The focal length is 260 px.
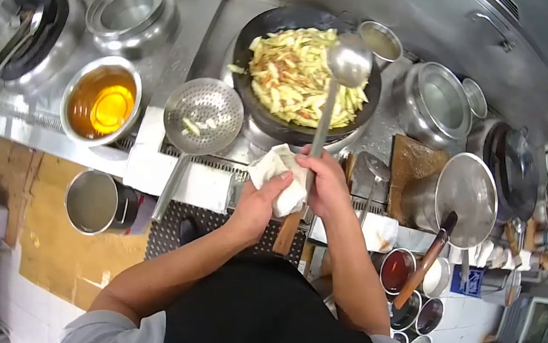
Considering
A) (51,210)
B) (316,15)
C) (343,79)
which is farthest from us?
(51,210)

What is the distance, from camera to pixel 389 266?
0.806m

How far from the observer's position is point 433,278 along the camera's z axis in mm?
797

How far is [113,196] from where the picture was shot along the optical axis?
98.0 cm

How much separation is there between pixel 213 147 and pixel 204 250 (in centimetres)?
44.3

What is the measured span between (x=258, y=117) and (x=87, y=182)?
78.7cm

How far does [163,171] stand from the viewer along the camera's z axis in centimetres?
71.6

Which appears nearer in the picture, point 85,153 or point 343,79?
point 343,79

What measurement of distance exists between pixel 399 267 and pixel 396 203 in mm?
235

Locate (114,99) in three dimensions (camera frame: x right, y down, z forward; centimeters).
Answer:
(-52.2, -24.6, 73.8)

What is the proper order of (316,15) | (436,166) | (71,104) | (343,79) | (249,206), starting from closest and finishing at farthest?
1. (249,206)
2. (343,79)
3. (71,104)
4. (316,15)
5. (436,166)

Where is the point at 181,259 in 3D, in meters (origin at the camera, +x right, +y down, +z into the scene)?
(-0.146, 0.141, 0.388)

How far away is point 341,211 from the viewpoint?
43.2 cm

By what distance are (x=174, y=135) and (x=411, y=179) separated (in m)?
0.862

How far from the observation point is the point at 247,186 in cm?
43.4

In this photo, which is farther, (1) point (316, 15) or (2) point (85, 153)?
(1) point (316, 15)

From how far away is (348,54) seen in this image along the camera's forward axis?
569 millimetres

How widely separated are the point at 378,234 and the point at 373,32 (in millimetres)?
775

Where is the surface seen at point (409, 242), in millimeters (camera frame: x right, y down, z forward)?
(493, 249, 838)

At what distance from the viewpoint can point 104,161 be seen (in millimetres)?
669

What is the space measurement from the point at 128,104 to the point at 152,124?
0.480ft

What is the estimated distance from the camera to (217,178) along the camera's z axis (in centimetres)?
73.1

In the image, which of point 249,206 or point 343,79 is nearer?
point 249,206
